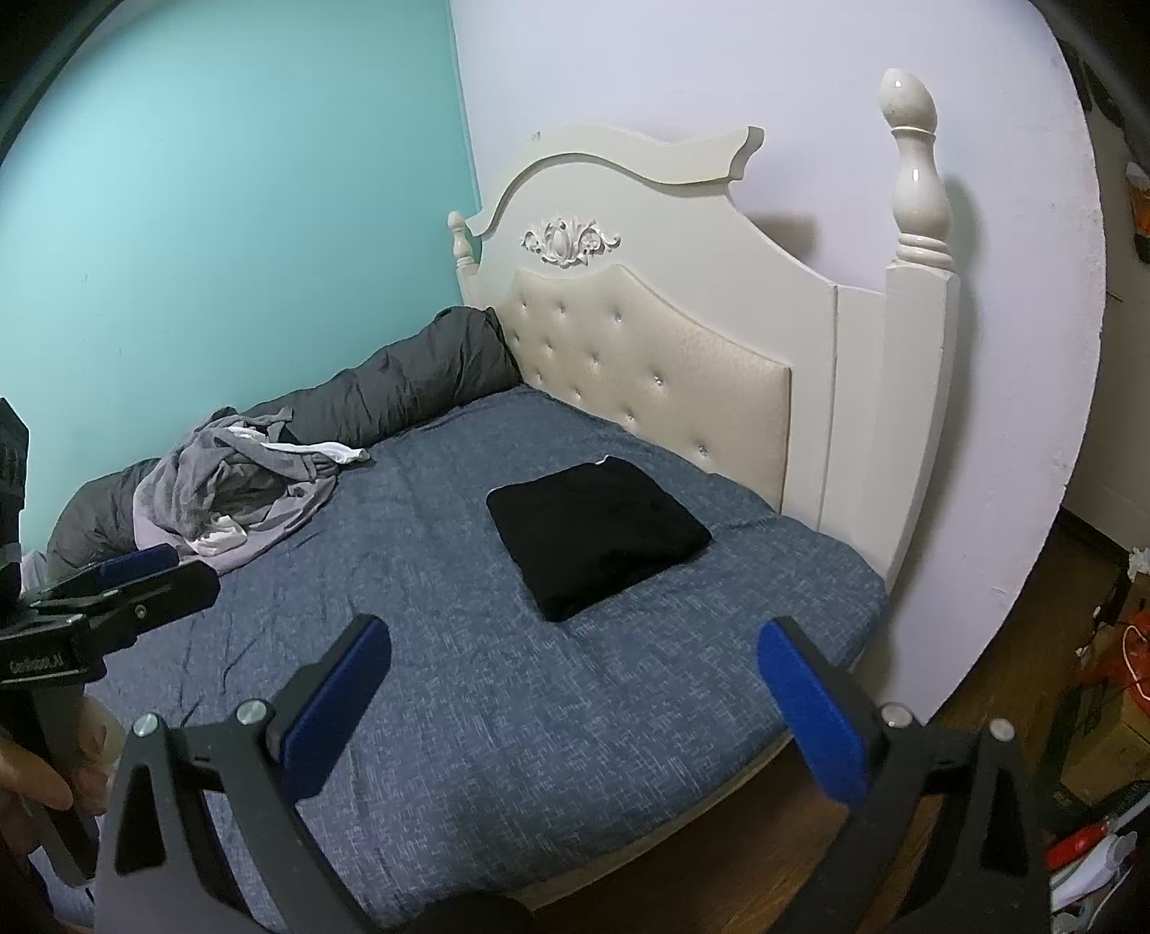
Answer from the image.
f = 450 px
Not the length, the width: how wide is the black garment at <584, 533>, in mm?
221 millimetres

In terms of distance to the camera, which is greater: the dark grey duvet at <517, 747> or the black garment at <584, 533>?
the black garment

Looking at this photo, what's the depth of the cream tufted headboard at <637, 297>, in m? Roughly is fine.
0.65 metres

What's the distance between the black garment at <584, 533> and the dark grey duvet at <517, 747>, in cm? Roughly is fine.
28 centimetres

